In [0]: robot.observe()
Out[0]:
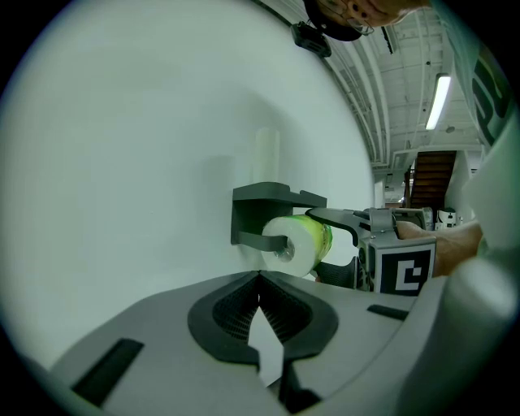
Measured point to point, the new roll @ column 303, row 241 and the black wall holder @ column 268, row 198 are 7.1 cm apart.
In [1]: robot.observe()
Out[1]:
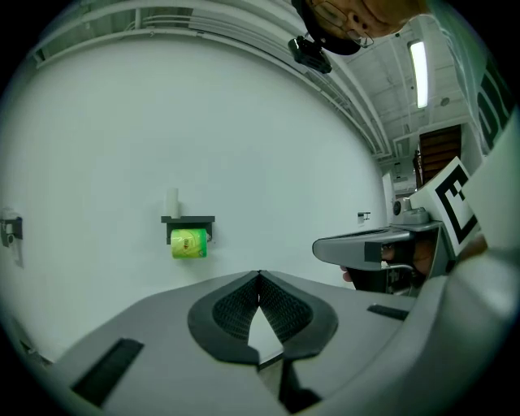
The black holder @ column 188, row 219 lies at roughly 34.7 cm from the camera.
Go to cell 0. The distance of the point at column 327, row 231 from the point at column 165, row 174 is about 25.7 cm.
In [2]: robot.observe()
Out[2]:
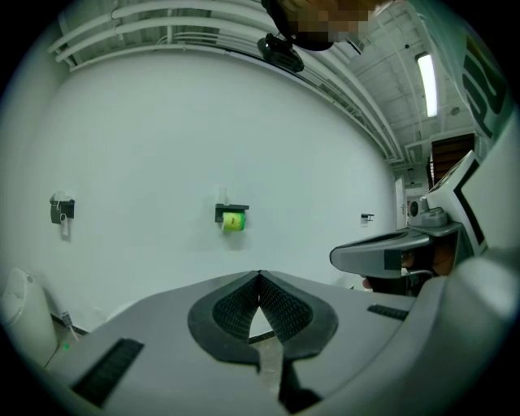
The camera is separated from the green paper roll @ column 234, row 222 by 58.2 cm.
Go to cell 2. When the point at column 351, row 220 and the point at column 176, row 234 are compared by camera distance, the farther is the point at column 351, row 220.
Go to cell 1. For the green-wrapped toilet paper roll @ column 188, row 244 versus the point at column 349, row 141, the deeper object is the point at column 349, row 141.
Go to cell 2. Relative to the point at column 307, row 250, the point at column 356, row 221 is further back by 39.3 cm.
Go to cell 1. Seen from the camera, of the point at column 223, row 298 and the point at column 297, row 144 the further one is the point at column 297, row 144.
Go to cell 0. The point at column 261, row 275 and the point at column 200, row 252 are 12.6 cm apart.
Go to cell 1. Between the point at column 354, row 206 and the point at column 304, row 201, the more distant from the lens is the point at column 354, row 206.
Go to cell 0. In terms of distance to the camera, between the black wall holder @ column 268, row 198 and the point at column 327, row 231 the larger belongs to the point at column 327, row 231.
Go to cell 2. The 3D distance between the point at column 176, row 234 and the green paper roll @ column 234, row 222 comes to 32.7 cm.
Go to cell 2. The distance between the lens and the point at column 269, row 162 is 81.4 cm.
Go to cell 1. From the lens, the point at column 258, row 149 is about 60.5 cm away.
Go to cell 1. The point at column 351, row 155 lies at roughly 135.6 cm from the camera.
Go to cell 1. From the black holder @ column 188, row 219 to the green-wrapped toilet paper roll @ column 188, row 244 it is 7.8 cm.
